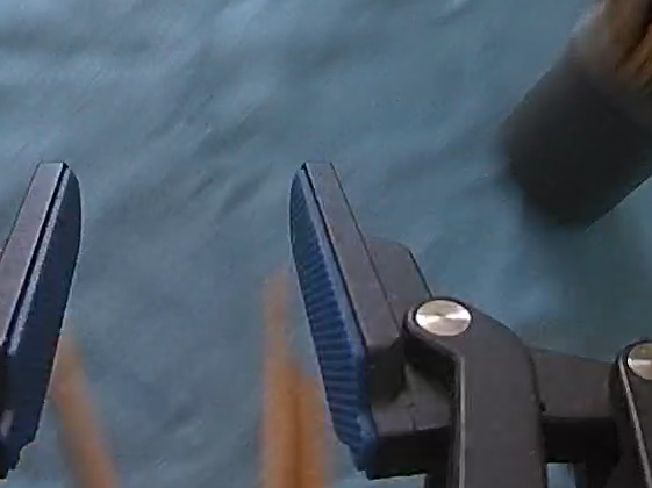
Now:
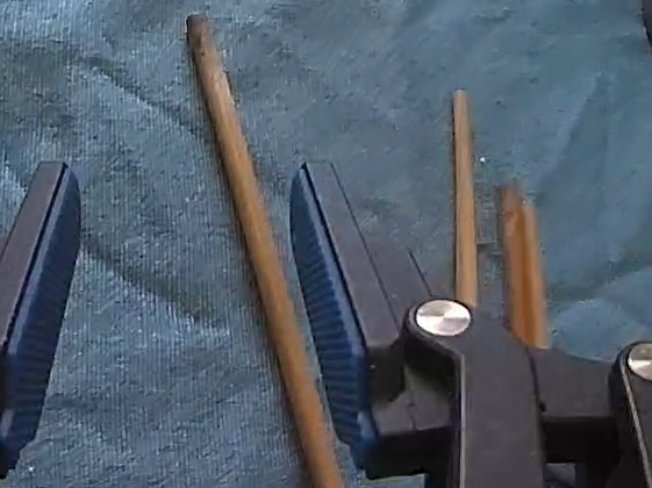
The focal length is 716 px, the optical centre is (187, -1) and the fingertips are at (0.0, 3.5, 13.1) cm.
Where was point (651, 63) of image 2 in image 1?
[505, 197]
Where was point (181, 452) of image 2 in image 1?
out of view
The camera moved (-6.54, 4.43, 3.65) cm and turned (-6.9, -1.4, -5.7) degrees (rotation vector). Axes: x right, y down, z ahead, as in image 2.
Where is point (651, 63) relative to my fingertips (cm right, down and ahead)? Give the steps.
Match in image 1: (505, 197)
Lens distortion: too large to triangulate
Estimated depth: about 28.5 cm
Right of the camera: about 21.9 cm
Down from the camera: about 3.0 cm
Offset = (right, down, depth) - fingertips = (21.9, 3.0, 28.5) - (0.0, 3.5, 13.1) = (21.9, -0.5, 15.4) cm
Between the fingers? no
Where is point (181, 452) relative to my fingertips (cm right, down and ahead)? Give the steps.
Match in image 1: out of view, so can't triangulate
Estimated depth: about 16.1 cm
Right of the camera: about -0.1 cm
Down from the camera: about 11.9 cm
Offset = (right, down, depth) - fingertips = (-0.1, 11.9, 16.1) - (0.0, 3.5, 13.1) = (-0.1, 8.4, 3.0) cm
Between the fingers? no
